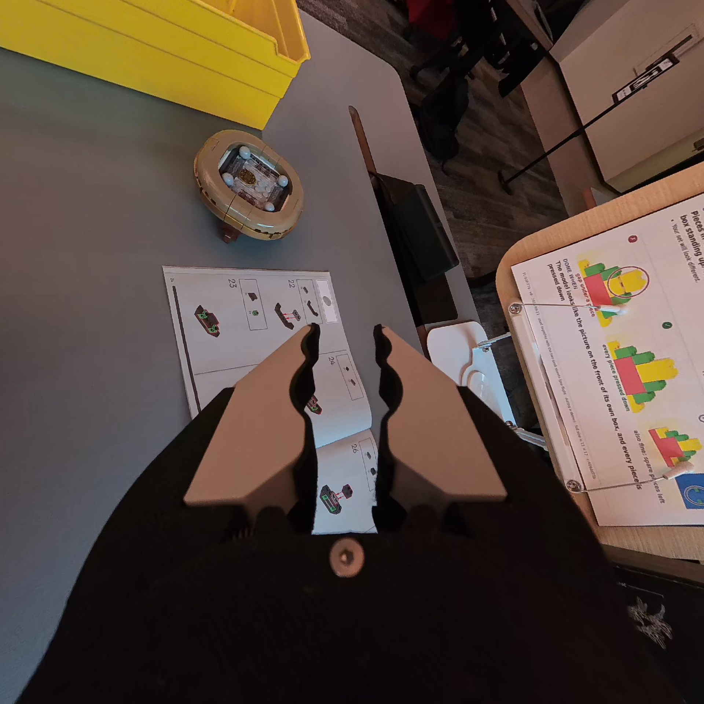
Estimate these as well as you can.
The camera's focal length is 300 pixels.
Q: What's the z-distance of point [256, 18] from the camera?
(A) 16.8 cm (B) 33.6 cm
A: (B)
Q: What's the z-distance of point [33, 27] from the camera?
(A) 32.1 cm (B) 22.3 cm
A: (B)
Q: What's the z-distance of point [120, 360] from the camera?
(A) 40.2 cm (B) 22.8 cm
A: (B)
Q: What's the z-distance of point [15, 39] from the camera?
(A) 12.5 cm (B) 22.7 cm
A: (B)
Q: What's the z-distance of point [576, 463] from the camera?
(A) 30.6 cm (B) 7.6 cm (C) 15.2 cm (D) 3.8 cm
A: (A)
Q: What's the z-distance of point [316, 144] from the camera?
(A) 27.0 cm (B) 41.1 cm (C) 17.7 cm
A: (B)
